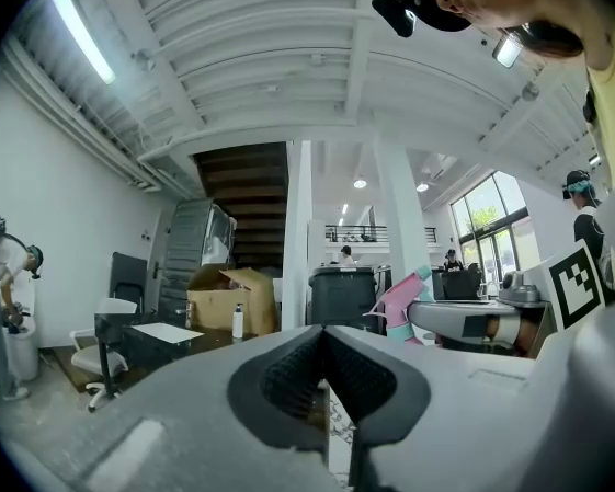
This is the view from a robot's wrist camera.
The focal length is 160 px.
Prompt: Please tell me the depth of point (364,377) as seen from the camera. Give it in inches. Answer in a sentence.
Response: From the viewpoint of this photo, point (364,377) is 2.4 in away.

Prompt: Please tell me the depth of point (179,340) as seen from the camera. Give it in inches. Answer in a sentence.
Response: From the viewpoint of this photo, point (179,340) is 26.1 in away.

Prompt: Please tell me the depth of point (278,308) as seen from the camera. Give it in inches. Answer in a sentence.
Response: From the viewpoint of this photo, point (278,308) is 64.4 in away.

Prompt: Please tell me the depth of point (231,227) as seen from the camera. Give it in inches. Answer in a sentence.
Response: From the viewpoint of this photo, point (231,227) is 75.3 in away.

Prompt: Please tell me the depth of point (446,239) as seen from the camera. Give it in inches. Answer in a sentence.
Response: From the viewpoint of this photo, point (446,239) is 243.8 in away.

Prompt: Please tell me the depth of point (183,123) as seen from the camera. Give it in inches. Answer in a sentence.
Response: From the viewpoint of this photo, point (183,123) is 50.8 in away.

